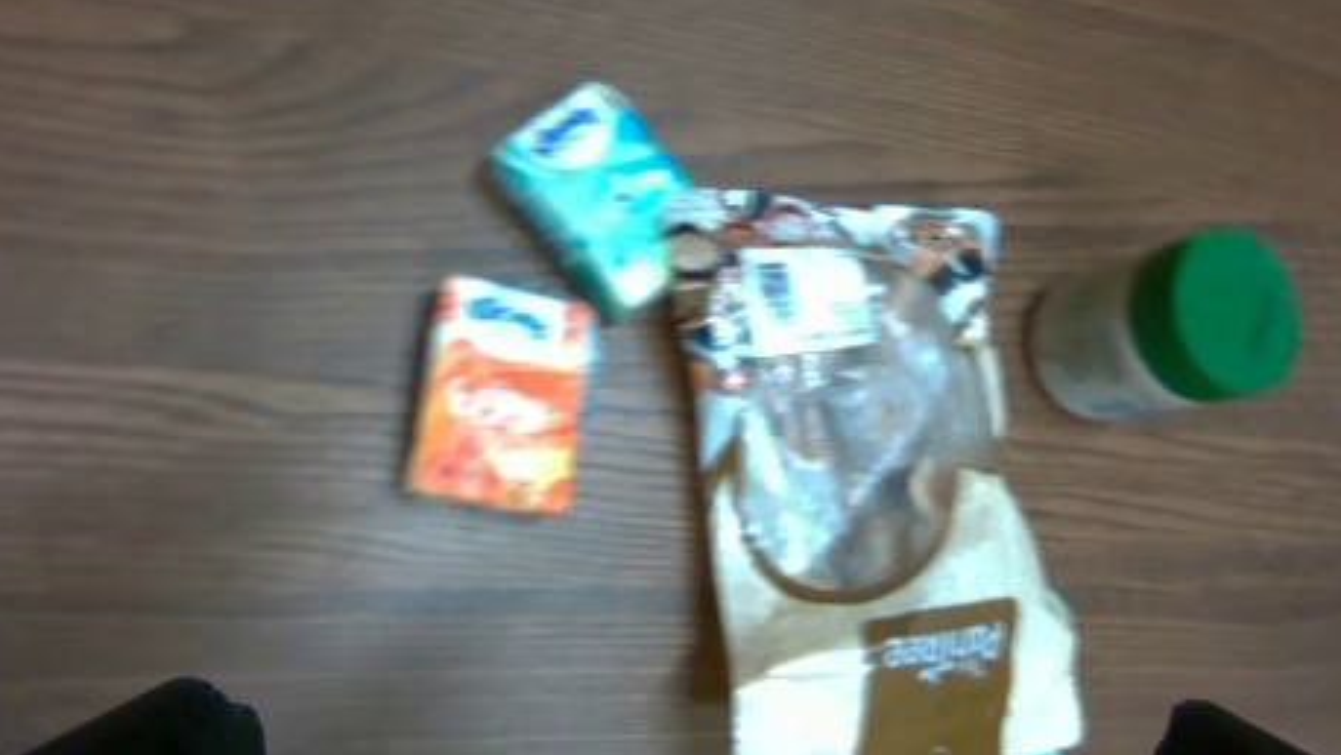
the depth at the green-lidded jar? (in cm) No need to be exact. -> roughly 36 cm
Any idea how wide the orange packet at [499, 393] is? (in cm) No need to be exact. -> roughly 5 cm
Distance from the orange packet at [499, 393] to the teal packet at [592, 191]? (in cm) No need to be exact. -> roughly 8 cm
